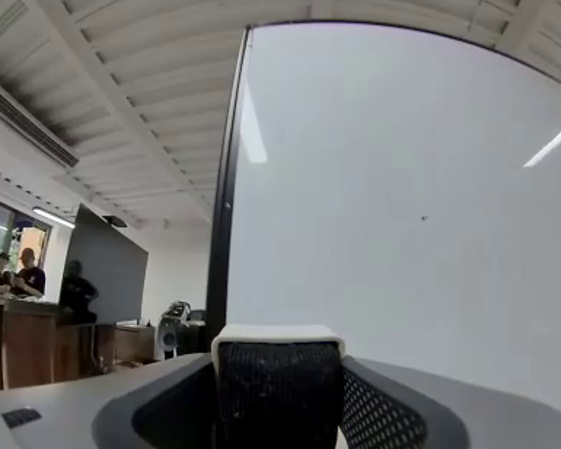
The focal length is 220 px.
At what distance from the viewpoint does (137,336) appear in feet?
9.176

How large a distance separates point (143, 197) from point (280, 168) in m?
3.719

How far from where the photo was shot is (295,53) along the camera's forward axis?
0.335m

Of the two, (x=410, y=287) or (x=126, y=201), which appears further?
(x=126, y=201)

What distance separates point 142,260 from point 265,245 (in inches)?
86.03

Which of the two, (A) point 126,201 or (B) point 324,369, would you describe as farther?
(A) point 126,201

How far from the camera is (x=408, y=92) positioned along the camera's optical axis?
0.912 feet

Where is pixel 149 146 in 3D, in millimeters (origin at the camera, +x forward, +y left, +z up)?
(2097, 1395, 852)

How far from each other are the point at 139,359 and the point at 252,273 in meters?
3.943

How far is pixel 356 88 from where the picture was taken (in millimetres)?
287

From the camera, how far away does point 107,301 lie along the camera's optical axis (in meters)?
1.303

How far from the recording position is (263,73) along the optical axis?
1.044 ft

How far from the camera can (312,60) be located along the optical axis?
0.322 metres

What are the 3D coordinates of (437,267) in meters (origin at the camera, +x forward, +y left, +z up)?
(0.187, -0.155, -0.040)

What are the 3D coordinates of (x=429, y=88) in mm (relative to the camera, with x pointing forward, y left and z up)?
(281, -232, 217)

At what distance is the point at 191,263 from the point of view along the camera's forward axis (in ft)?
11.898

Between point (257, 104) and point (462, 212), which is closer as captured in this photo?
point (462, 212)

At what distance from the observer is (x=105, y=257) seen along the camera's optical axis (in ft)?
4.224

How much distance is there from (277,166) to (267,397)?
21.7cm

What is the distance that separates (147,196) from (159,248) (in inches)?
41.89

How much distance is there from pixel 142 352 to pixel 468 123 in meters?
4.166

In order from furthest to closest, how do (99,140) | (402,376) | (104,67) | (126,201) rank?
(126,201) > (99,140) > (104,67) > (402,376)

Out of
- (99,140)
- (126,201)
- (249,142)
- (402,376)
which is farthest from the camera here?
(126,201)
